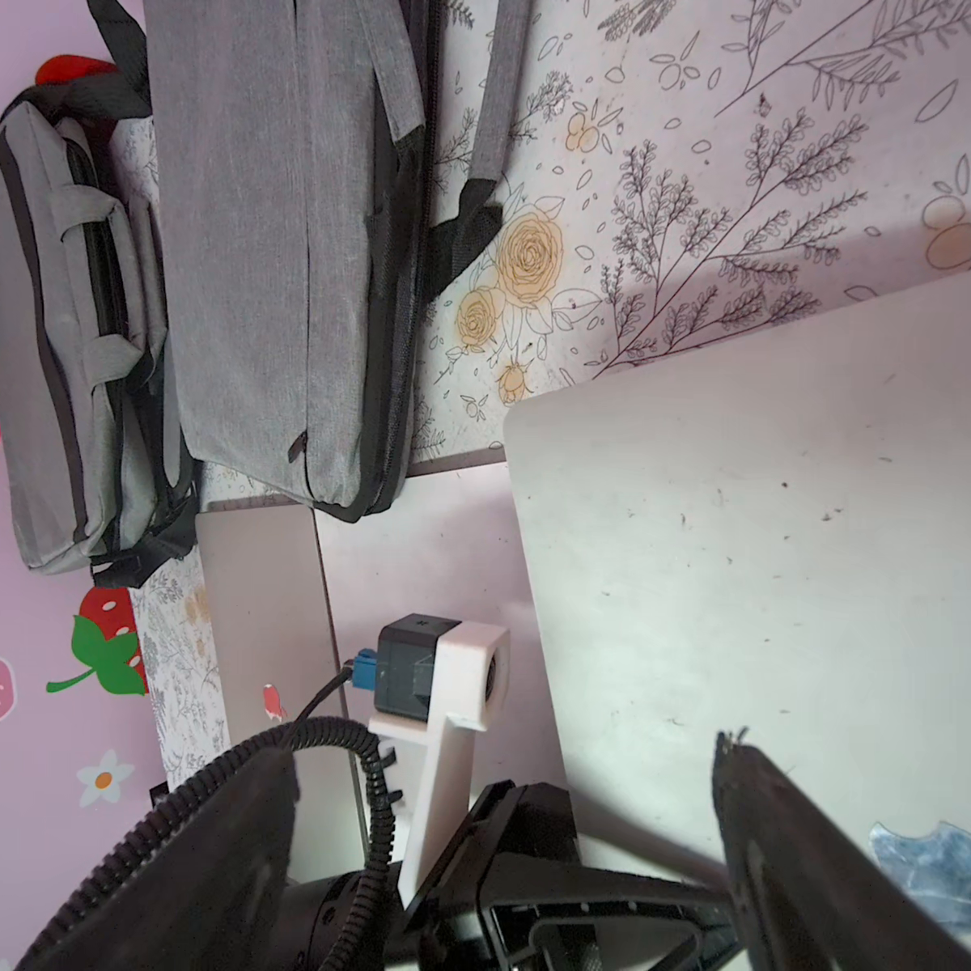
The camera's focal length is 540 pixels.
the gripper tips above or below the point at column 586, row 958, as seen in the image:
Above.
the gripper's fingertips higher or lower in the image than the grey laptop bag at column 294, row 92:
Lower.
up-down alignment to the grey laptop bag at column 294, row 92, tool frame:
0.131 m up.
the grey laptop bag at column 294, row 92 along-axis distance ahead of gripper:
0.294 m.
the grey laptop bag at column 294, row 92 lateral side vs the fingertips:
Left.
